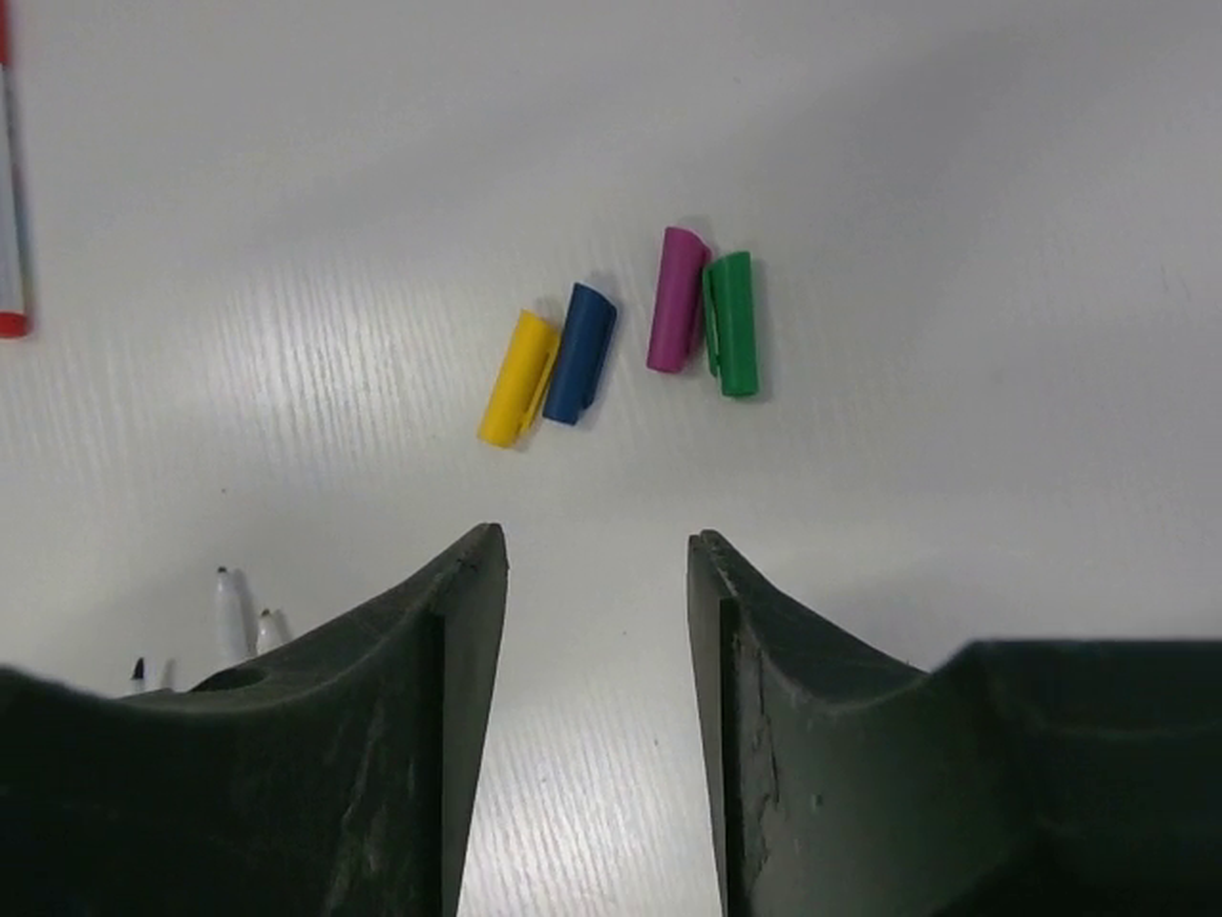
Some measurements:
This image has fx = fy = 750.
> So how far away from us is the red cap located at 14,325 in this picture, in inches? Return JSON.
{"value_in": 10.4}
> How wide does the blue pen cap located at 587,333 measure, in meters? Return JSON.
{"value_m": 0.014}
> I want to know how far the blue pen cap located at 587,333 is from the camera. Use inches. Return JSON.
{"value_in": 8.8}
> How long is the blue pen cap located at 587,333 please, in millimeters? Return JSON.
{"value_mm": 40}
